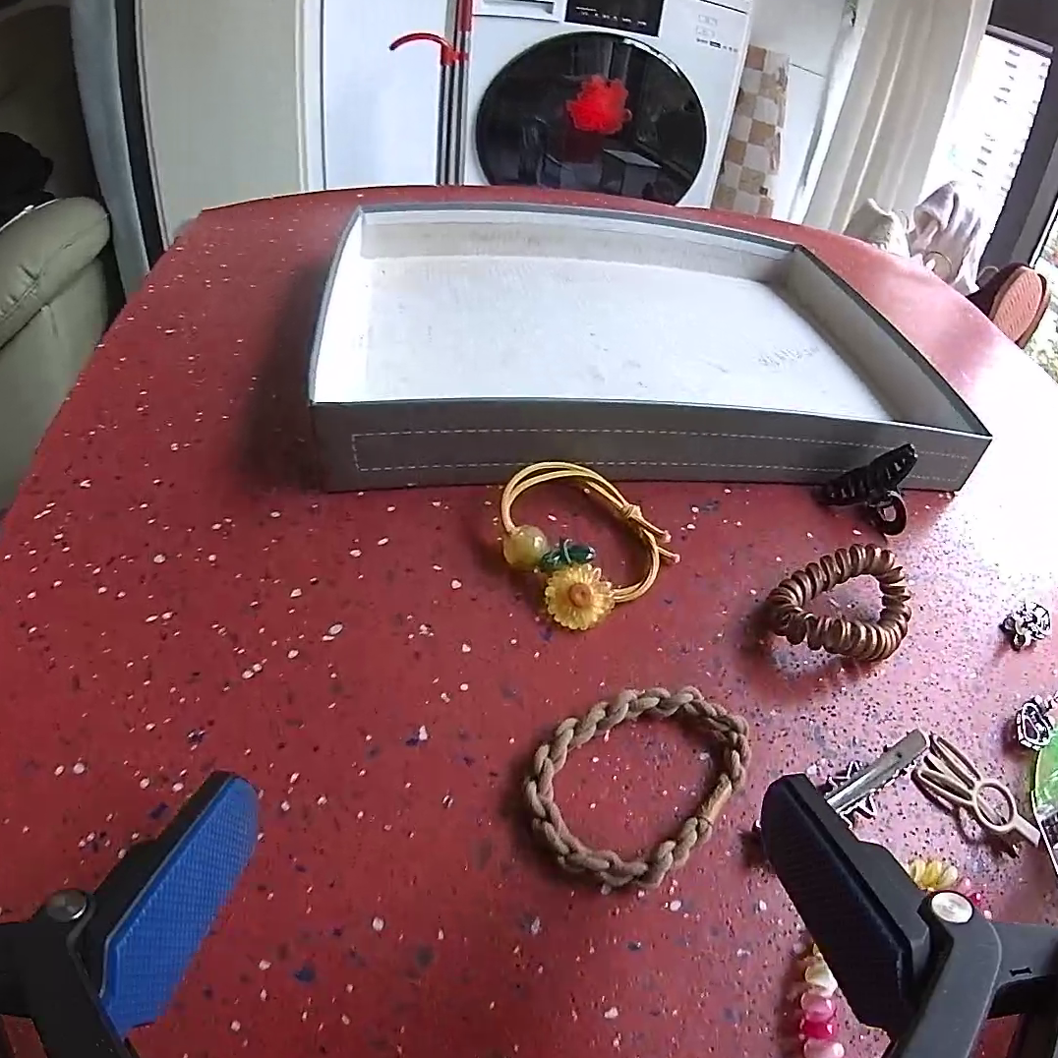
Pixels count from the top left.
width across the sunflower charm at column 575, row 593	18 mm
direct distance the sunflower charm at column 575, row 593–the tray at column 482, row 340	146 mm
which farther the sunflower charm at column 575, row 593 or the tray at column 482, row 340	the tray
